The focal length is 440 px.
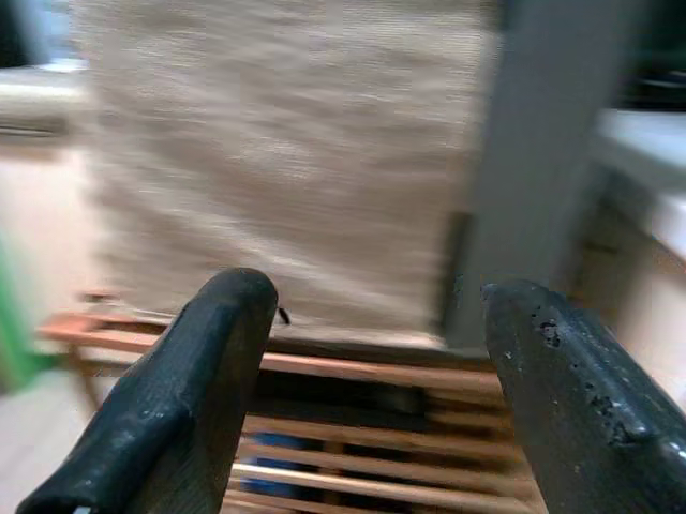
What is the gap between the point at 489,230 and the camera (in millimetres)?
349

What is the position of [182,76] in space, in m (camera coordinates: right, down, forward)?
(-0.119, -0.129, 0.317)

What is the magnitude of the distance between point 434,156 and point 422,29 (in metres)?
0.086

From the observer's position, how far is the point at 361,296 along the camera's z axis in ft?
1.278

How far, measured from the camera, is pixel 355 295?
0.389 m

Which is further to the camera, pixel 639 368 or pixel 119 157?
pixel 119 157

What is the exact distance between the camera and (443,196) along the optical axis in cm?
33.8

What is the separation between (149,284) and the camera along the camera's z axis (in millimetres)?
411

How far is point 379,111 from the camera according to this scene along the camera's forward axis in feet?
1.017

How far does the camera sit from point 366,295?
389mm

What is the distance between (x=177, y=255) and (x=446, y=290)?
9.53 inches

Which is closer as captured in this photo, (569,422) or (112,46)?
(569,422)

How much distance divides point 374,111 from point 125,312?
1.027 feet

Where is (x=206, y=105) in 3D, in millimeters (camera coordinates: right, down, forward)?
(-103, -110, 324)

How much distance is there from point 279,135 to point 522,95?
6.88 inches

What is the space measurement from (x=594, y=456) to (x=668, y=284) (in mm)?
395

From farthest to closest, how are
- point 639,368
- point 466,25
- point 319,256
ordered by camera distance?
point 319,256, point 466,25, point 639,368

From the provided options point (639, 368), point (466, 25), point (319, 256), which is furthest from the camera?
point (319, 256)

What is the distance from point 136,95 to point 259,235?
14.2cm

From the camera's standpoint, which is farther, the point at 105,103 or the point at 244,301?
the point at 105,103

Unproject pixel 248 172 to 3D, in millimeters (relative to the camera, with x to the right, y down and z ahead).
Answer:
(-76, -63, 345)

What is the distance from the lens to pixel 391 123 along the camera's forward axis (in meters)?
0.313

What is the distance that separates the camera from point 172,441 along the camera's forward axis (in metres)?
0.055
